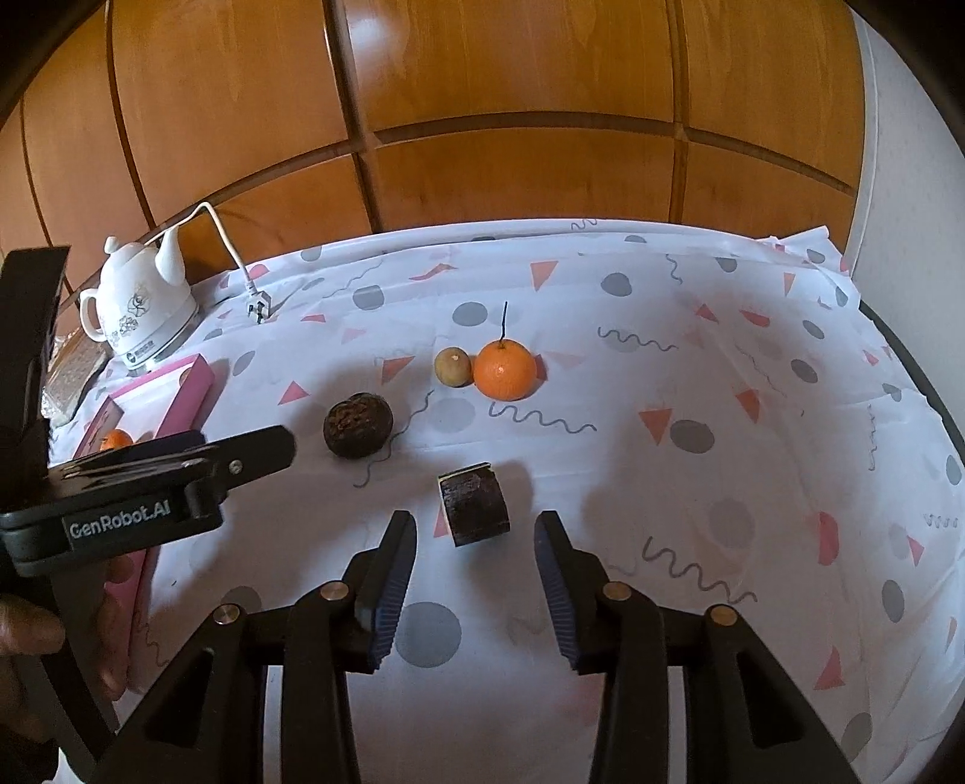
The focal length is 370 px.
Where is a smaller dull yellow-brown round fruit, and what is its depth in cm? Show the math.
Pixel: (453, 366)
Endpoints: (450, 346), (455, 388)
Size in pixels = √((455 − 450)² + (388 − 346)²) = 42 px
Physical size ≈ 2.8 cm
Distance from the camera = focal length × physical size / size in pixels = 370 × 2.8 / 42 = 24.7 cm
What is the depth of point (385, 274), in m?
0.38
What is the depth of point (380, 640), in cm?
7.1
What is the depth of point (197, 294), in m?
0.44
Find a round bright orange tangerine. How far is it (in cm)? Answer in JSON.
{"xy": [504, 369], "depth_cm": 22.7}
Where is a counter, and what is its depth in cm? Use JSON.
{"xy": [694, 338], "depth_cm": 27.0}
